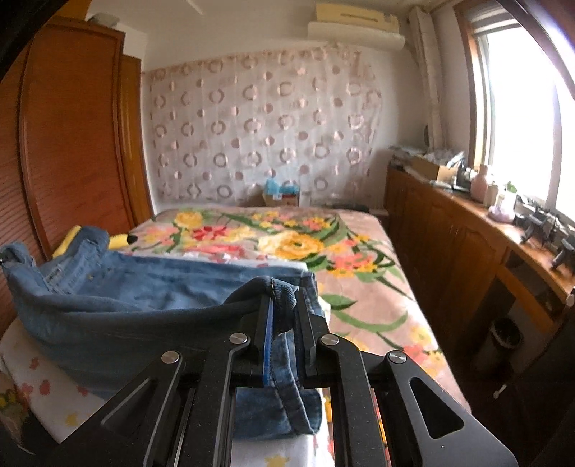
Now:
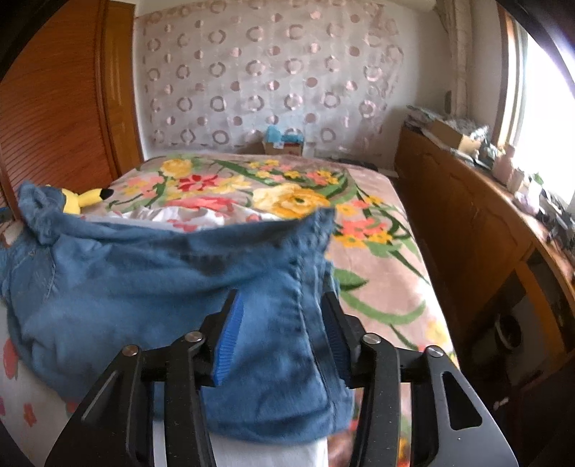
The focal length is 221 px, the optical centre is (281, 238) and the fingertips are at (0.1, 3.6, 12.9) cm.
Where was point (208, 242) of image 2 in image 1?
[235, 270]
